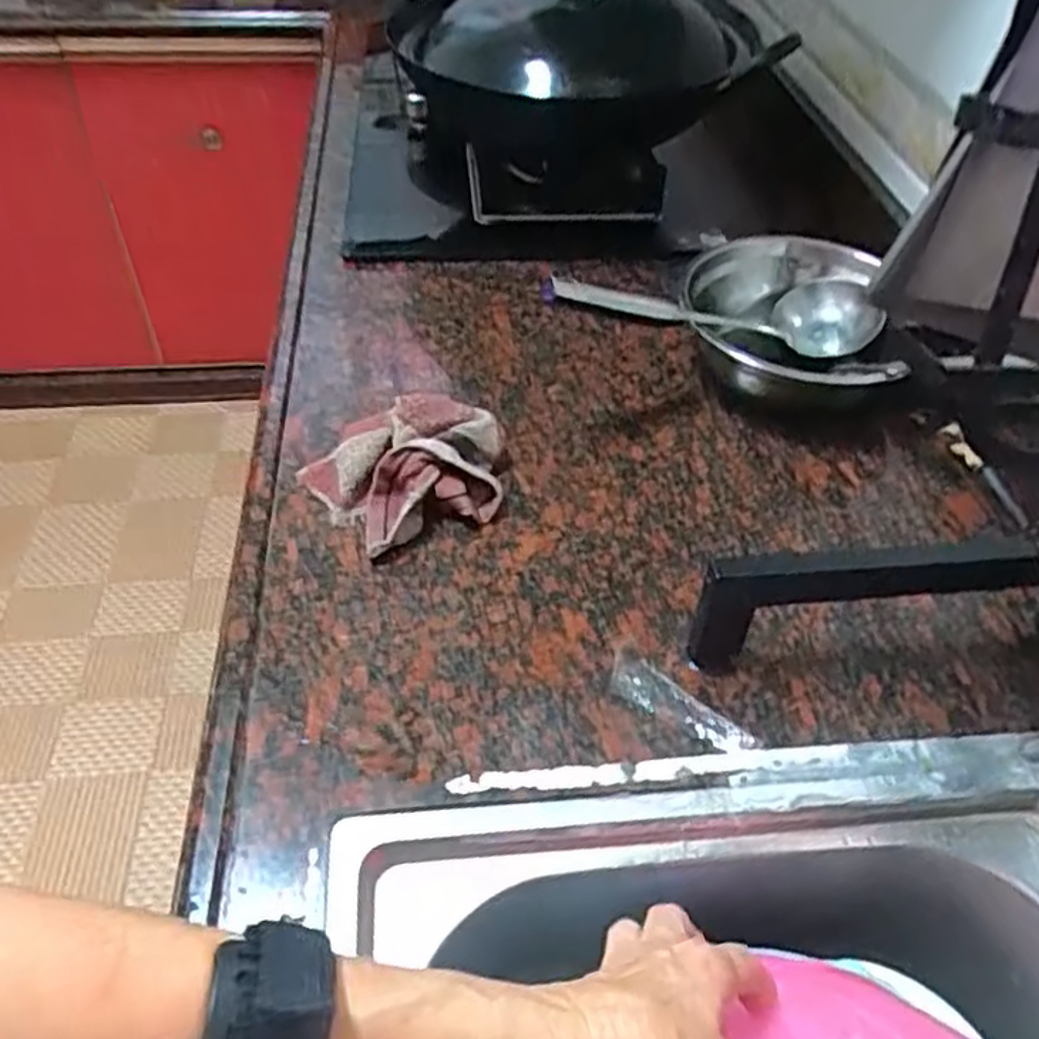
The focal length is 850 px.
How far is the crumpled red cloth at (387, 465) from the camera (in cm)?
62.5
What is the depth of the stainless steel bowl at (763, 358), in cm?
73.9
